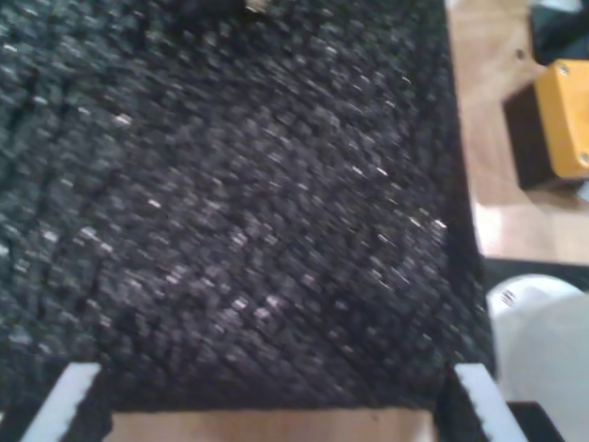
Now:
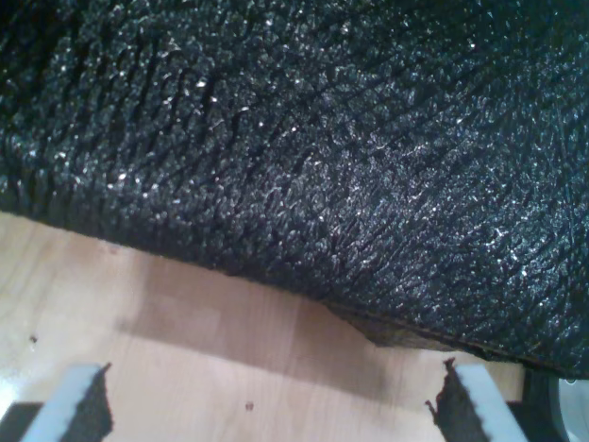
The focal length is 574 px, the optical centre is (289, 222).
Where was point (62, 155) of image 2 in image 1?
out of view
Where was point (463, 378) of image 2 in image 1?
on the gripper
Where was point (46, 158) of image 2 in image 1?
out of view
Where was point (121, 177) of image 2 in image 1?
out of view
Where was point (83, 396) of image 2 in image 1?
on the gripper
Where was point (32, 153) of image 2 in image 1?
out of view
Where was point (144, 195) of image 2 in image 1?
out of view
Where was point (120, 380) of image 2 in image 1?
out of view
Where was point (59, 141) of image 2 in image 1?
out of view
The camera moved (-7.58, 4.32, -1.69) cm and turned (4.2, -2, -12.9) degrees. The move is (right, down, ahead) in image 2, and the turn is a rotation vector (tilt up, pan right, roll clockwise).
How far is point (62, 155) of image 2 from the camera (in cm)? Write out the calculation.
Same point in image 1: out of view, so can't triangulate
Depth ≈ 20.8 cm
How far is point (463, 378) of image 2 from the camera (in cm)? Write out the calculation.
Same point in image 1: it moves with the camera, so can't triangulate
Depth ≈ 11.9 cm
